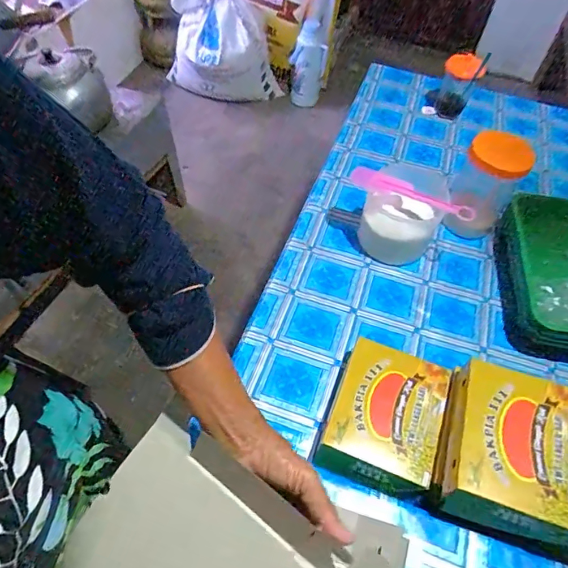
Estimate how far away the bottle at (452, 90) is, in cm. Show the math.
Endpoints: (422, 112), (490, 54)
Actual span ≈ 19.7 cm
Span in pixels = sqrt((490 - 422)^2 + (112 - 54)^2) = 89 px
Focal length ≈ 450 px
Distance = focal length * actual span / span in pixels = 450 * 19.7 / 89 = 99.6 cm
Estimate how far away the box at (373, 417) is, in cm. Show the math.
Endpoints: (413, 355), (369, 486)
Actual span ≈ 17.3 cm
Span in pixels = sqrt((413 - 369)^2 + (486 - 355)^2) = 138 px
Distance = focal length * actual span / span in pixels = 450 * 17.3 / 138 = 56.4 cm
